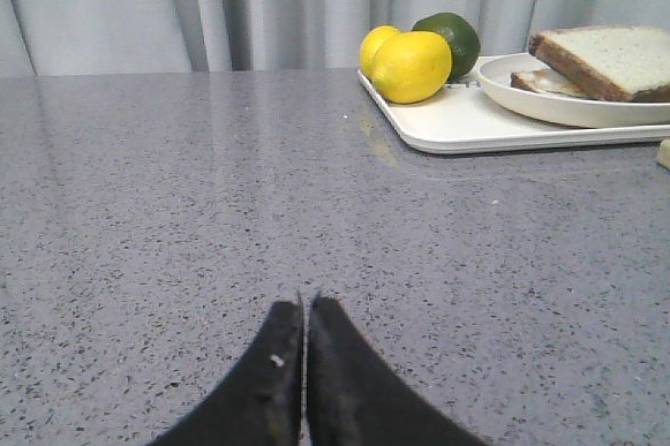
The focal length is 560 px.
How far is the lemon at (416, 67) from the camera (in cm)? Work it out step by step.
Physical size ≈ 7.3 cm
Edge pixels: (373, 67), (451, 67)
Size in pixels = 451 - 373 = 78 px
Distance from the camera = focal length · physical size / size in pixels = 560 · 7.3 / 78 = 52.4 cm
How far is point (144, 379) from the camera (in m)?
0.214
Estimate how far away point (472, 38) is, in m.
0.565
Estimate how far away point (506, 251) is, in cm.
28.7
